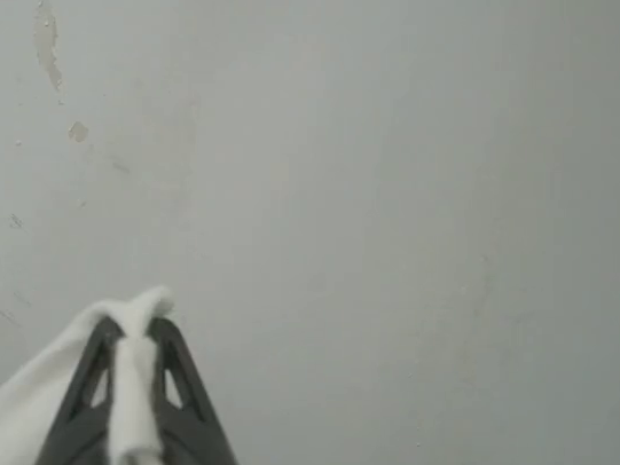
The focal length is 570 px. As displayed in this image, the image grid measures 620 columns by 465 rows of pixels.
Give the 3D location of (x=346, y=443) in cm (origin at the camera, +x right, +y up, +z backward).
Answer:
(2.9, -17.2, -48.2)

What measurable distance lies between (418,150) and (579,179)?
0.107 metres

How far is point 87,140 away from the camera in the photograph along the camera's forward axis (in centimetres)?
44.8

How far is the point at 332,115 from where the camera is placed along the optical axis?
0.455 meters

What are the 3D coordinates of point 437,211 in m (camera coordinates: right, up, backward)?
(0.088, 0.015, -0.462)

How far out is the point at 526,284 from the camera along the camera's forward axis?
0.466 metres

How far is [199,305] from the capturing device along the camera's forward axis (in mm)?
465

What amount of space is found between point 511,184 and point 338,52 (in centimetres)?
15.6

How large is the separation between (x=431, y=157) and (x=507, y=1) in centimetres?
11.4

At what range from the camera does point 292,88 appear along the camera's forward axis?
1.480ft

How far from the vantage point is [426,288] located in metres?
0.466

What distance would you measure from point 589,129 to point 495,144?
59mm

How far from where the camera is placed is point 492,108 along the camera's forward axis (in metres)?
0.456

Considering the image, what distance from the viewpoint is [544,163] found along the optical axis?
1.511 feet

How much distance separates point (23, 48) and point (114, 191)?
0.470ft

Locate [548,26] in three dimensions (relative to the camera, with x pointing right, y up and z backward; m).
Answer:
(0.155, 0.139, -0.448)

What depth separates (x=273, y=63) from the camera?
448 millimetres

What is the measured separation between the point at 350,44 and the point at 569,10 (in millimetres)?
141
